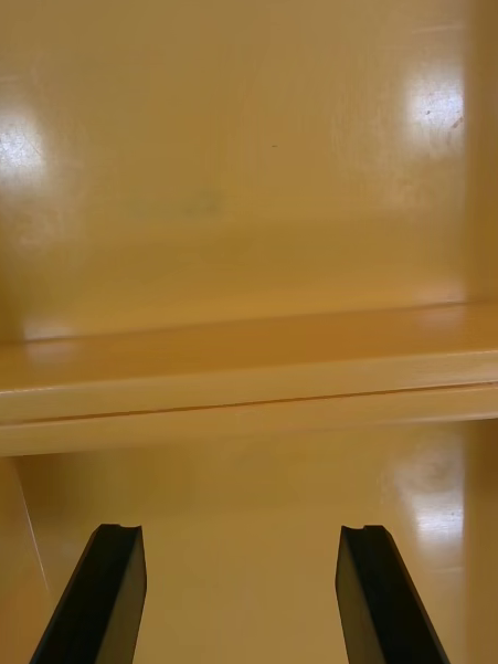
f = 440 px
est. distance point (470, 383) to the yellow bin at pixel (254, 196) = 0.134 metres
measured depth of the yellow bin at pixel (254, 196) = 0.222 metres
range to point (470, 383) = 0.183 metres
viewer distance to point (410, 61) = 0.205 metres
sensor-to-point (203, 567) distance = 0.286 metres
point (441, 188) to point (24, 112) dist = 0.213 metres
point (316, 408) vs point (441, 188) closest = point (316, 408)
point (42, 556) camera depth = 0.284 metres
